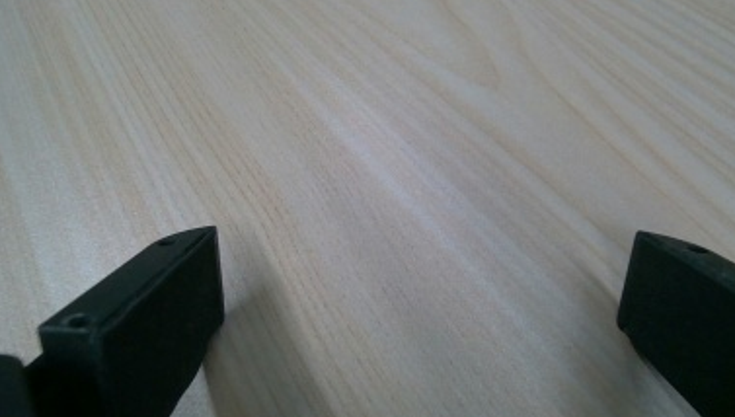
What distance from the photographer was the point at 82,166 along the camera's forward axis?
0.120 meters

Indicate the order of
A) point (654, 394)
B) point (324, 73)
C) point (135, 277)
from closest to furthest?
point (135, 277) < point (654, 394) < point (324, 73)

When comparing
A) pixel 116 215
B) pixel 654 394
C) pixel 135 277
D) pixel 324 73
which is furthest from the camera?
pixel 324 73

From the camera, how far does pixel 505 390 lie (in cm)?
8.9

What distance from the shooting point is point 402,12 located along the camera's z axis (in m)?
0.146

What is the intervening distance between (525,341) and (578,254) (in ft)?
0.088

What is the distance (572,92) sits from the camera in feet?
0.420

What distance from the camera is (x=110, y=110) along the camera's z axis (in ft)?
0.424

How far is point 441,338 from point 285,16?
11.8 cm

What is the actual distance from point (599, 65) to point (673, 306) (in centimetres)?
9.2

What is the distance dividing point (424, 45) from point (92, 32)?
0.113m

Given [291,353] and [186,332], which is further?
[291,353]

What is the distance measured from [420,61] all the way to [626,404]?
0.353 feet

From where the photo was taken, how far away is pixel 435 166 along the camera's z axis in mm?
116

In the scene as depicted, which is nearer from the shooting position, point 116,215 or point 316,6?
point 116,215

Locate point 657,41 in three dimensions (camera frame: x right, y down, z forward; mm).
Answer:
(96, -55, 137)

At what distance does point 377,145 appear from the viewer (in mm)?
120

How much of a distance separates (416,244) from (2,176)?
0.378ft

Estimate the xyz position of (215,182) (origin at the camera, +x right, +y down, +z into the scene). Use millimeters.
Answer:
(-41, -7, 116)

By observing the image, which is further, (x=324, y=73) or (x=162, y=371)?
(x=324, y=73)

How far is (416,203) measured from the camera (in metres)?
0.111

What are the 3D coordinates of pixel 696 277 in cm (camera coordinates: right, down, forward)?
(5.1, 1.1, 6.4)

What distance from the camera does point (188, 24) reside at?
14.6 cm
